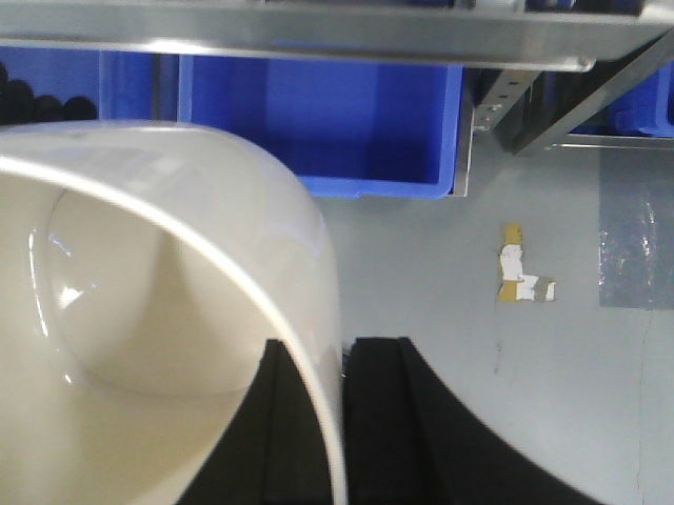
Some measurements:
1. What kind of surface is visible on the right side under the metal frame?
It's a smooth grey floor with some tape marks on it.
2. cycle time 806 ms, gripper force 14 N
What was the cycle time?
806 ms
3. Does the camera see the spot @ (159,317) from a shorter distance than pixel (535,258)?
yes
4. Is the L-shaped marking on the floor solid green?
No, the L-shaped marking is yellowish-brown and white.
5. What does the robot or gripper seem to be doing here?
It seems to be holding or handling a white, hollow, rounded object close to the camera, but the exact task isn't clear.
